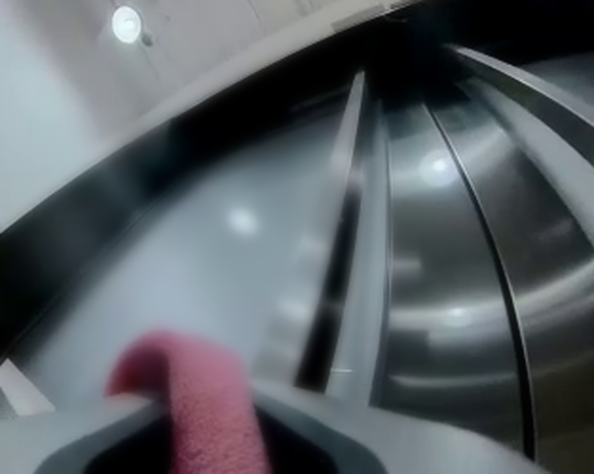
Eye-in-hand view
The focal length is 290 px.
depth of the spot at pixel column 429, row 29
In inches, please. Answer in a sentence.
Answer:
The camera is separated from the spot at pixel column 429, row 29 by 28.8 in.
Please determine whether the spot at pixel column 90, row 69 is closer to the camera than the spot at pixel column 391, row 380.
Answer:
Nope
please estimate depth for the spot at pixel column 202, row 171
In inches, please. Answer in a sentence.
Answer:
In this image, the depth of the spot at pixel column 202, row 171 is roughly 38.0 in.
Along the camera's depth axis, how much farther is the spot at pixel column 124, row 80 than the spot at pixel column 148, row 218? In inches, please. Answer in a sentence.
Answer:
From the viewpoint, the spot at pixel column 124, row 80 is farther than the spot at pixel column 148, row 218 by approximately 130.3 in.
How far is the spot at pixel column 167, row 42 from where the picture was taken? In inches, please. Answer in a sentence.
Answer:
The camera sees the spot at pixel column 167, row 42 at a depth of 138.4 in.
